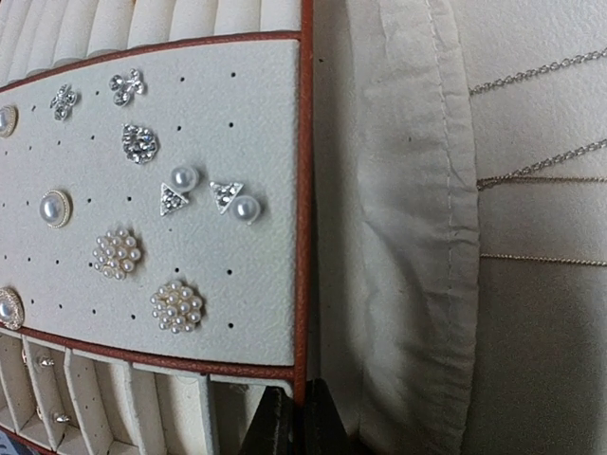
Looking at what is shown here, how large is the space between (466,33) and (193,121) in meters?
0.076

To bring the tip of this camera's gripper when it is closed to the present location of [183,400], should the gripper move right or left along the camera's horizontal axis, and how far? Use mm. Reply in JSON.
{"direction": "left", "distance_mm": 39}

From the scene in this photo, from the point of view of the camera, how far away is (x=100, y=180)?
88 millimetres

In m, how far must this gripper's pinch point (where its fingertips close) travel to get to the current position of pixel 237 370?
0.023

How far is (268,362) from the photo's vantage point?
0.083m

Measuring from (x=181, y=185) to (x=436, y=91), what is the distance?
71 millimetres

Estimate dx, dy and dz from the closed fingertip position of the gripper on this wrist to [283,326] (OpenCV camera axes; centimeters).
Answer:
(-0.3, -2.6, -1.0)

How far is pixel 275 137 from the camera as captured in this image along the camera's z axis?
83mm

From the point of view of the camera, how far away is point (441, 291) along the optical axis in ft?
0.249

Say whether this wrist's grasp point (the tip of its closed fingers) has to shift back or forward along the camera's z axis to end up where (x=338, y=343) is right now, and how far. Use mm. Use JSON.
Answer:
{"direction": "forward", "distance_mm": 19}

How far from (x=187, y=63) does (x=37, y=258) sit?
0.085 metres

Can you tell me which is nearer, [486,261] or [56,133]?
[486,261]

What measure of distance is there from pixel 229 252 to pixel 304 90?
0.049 m

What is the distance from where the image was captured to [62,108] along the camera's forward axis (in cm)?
9.1

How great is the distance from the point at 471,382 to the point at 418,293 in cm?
2.8

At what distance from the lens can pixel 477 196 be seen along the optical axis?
0.217ft

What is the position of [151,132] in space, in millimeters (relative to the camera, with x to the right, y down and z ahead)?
(-42, -28, 86)

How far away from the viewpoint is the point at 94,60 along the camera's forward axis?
0.297 feet

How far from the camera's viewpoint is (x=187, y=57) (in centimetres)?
8.5

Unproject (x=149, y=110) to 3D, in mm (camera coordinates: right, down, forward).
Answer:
(-44, -35, 87)

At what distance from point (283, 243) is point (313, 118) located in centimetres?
4.9

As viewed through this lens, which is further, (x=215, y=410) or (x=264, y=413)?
(x=215, y=410)

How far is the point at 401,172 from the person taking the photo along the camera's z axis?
8.6 cm

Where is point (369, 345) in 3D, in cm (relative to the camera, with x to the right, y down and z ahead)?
(2.6, 4.0, 10.5)
